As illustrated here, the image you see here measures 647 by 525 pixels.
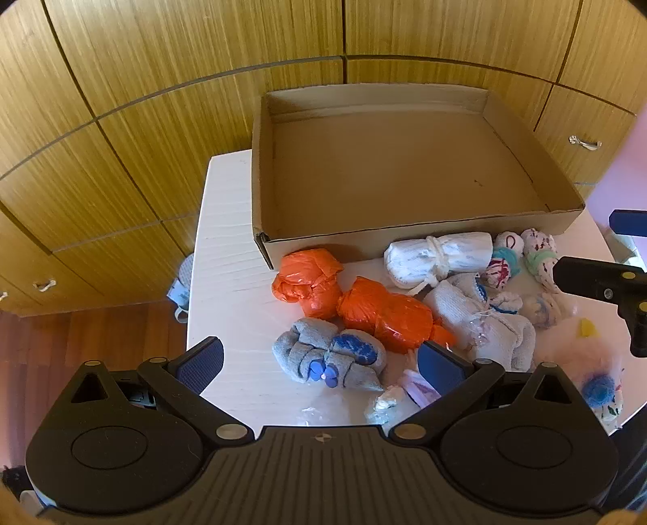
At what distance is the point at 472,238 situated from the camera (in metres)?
0.21

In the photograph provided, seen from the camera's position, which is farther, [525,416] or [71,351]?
[71,351]

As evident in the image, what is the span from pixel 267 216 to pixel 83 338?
0.93 m

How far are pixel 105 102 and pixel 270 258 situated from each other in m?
0.32

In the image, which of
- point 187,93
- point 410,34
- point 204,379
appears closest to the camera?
point 204,379

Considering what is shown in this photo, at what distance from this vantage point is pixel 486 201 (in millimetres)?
278

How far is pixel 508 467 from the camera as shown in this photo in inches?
1.66

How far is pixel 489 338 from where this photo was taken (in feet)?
0.57

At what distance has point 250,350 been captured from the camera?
0.22 metres

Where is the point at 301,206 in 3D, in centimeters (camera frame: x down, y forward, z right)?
(-6.3, 28.3, -2.2)

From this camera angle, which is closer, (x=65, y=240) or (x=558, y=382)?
(x=558, y=382)

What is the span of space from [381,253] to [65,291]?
0.91 m

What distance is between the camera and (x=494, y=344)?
17.0 cm

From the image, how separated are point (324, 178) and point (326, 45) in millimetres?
166

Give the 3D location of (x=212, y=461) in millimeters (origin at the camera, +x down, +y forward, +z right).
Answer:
(38, 49, -22)

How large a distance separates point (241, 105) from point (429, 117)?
246 mm

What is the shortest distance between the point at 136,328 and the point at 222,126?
0.68 meters

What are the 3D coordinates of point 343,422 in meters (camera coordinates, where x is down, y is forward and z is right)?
(0.090, 0.166, 0.012)

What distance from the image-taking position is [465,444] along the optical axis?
0.05 m

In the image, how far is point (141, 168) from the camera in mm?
380

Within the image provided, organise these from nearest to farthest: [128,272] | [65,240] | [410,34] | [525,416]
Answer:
[525,416] < [410,34] < [65,240] < [128,272]

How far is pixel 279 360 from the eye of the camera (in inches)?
7.69

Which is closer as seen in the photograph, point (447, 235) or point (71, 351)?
point (447, 235)
